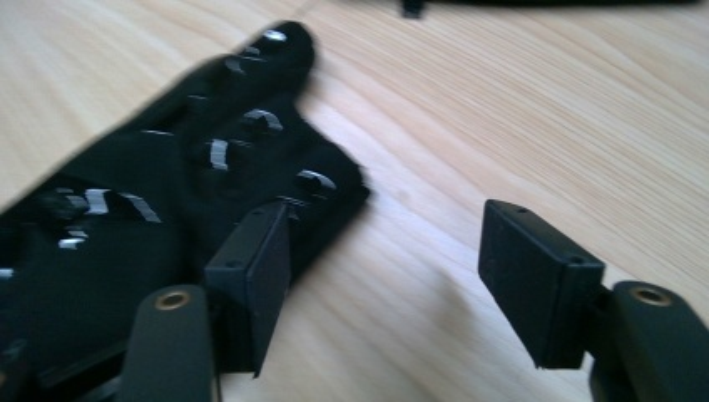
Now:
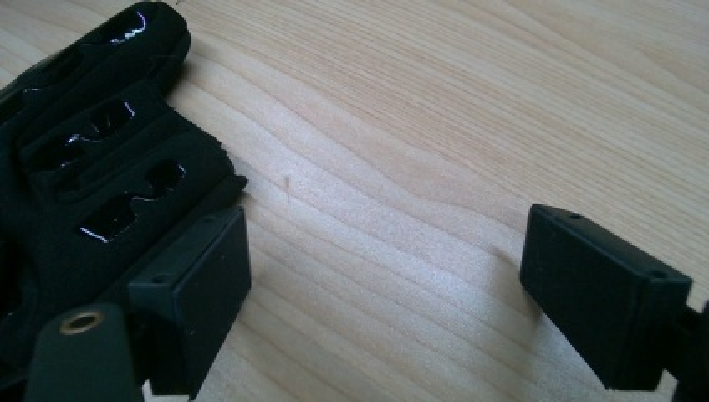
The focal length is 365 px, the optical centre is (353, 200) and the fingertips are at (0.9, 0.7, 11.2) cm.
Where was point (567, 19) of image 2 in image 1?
[664, 61]
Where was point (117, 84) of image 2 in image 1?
[260, 95]
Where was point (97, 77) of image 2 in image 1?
[245, 88]
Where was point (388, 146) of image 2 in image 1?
[493, 172]
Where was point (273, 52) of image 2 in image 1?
[386, 72]
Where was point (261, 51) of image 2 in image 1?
[376, 70]
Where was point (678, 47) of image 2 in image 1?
out of view
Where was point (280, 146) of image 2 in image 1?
[397, 163]
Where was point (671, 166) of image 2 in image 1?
out of view
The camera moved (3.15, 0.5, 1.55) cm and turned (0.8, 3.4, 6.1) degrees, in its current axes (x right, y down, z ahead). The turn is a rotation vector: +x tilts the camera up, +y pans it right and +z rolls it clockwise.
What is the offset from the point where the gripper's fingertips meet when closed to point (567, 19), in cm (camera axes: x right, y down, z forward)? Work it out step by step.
In image 1: (664, 61)
Lens distortion: small
Corrected for the turn = (664, 61) rotated by (-0.8, -3.4, -6.1) degrees = (612, 43)
Disparity in x = 612 − 567 = 45 px
Pixels from centre = 612 − 353 = 259 px
Depth = (focal length × move right − pixels from centre × move ahead) / disparity = (365 × 3.15 − 259 × 1.55) / 45 = (1149.75 − 401.45) / 45 = 748.3 / 45 = 16.6 cm
Right of the camera = (x − centre x) × depth / focal length = (567 − 353) × 16.6 / 365 = 9.7 cm
Down from the camera = (y − centre y) × depth / focal length = (19 − 200) × 16.6 / 365 = -8.2 cm
Offset = (right, down, depth) − fingertips = (9.7, -8.2, 16.6) − (0.9, 0.7, 11.2) = (8.8, -8.9, 5.4) cm
Between the fingers? no
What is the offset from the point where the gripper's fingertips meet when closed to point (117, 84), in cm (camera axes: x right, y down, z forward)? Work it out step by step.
In image 1: (260, 95)
Lens distortion: small
Corrected for the turn = (260, 95) rotated by (-0.8, -3.4, -6.1) degrees = (226, 110)
Disparity in x = 226 − 117 = 109 px
Pixels from centre = 226 − 353 = -127 px
Depth = (focal length × move right − pixels from centre × move ahead) / disparity = (365 × 3.15 − (-127) × 1.55) / 109 = (1149.75 − (-196.85)) / 109 = 1346.6 / 109 = 12.4 cm
Right of the camera = (x − centre x) × depth / focal length = (117 − 353) × 12.4 / 365 = -8.0 cm
Down from the camera = (y − centre y) × depth / focal length = (84 − 200) × 12.4 / 365 = -3.9 cm
Offset = (right, down, depth) − fingertips = (-8.0, -3.9, 12.4) − (0.9, 0.7, 11.2) = (-8.9, -4.6, 1.2) cm
Between the fingers? no
